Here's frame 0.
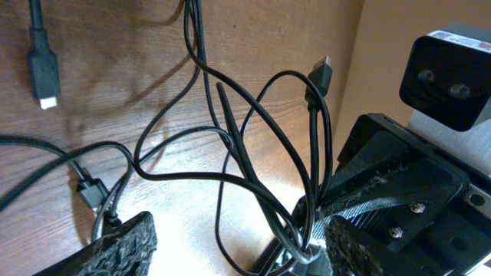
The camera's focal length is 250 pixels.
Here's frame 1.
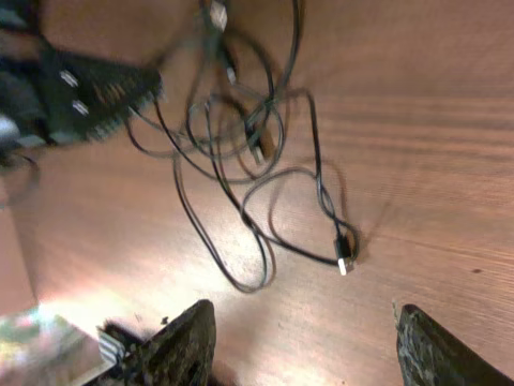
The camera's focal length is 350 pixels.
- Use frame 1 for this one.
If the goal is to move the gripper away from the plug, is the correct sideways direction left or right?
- Left.
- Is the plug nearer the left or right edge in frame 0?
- Left.
